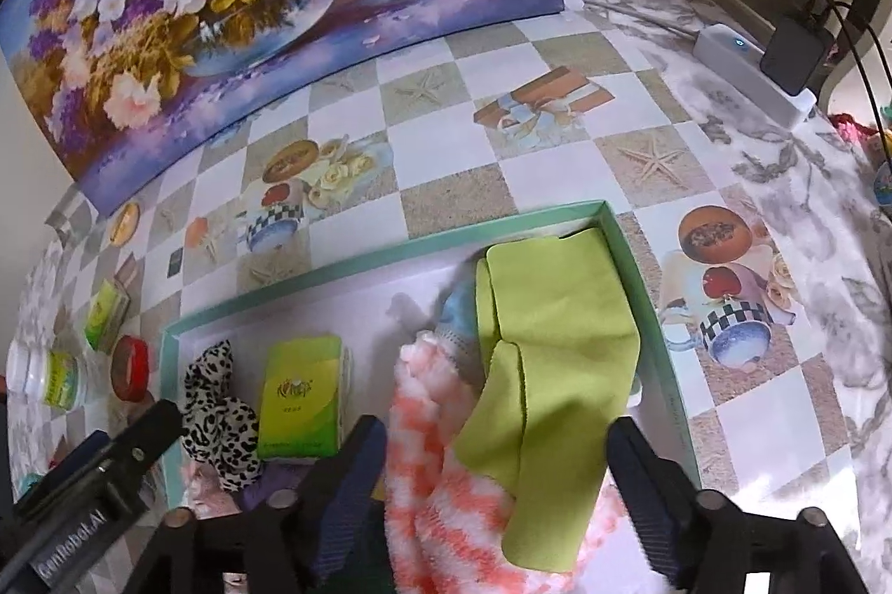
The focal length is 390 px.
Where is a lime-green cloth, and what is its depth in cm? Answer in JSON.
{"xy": [557, 332], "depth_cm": 16.8}
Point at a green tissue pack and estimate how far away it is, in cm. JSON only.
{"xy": [307, 372], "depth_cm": 17.6}
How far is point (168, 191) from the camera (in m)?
0.281
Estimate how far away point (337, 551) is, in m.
0.068
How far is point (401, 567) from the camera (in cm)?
12.3
